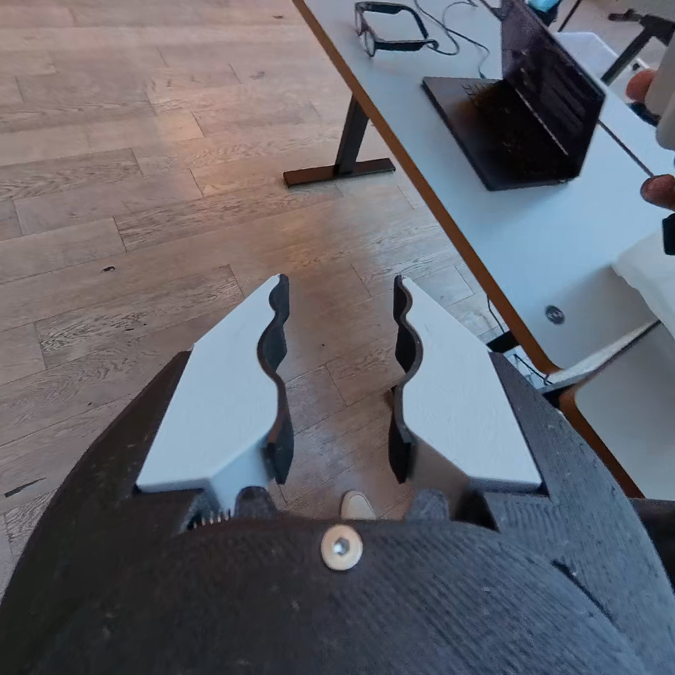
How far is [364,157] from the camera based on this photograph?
1.68 m

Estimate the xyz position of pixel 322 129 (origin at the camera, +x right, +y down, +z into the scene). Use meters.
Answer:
(-0.077, -1.071, 1.691)

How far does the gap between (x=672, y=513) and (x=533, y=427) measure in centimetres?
35.6

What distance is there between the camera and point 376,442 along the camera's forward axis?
1.15 metres

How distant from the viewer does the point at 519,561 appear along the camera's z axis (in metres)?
0.05

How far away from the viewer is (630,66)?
9.104ft

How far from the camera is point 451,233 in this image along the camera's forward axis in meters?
0.57

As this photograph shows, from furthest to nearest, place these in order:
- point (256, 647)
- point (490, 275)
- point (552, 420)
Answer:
1. point (490, 275)
2. point (552, 420)
3. point (256, 647)

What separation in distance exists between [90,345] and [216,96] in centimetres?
133.5

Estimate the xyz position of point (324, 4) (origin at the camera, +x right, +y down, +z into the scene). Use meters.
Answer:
(-0.029, -0.772, 0.740)

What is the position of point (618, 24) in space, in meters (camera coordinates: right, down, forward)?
(2.924, -3.260, 3.256)

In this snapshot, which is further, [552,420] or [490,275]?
[490,275]

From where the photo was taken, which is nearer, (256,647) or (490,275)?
(256,647)

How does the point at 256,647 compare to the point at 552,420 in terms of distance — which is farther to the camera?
the point at 552,420

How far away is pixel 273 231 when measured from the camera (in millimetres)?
1391

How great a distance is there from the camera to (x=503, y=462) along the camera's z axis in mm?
67

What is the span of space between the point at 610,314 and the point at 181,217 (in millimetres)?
1384

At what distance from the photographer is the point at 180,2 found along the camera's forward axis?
6.054ft

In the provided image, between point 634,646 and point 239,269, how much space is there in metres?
1.35

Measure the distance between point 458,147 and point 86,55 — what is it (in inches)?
75.88

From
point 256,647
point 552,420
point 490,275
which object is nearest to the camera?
point 256,647

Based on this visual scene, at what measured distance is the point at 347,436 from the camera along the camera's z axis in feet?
3.75

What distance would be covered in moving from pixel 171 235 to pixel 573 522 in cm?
145.8
